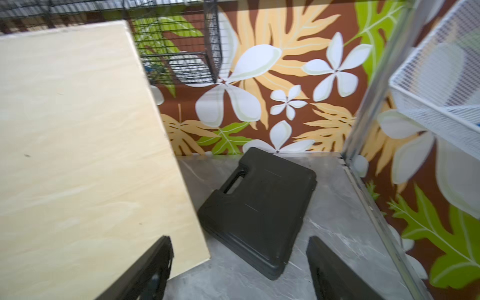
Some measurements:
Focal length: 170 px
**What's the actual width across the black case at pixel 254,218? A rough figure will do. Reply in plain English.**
I'd estimate 8 inches.

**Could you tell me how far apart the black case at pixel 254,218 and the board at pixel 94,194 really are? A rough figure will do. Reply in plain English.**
Somewhere around 10 inches.

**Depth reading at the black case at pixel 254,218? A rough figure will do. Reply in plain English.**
It's about 13 inches away.

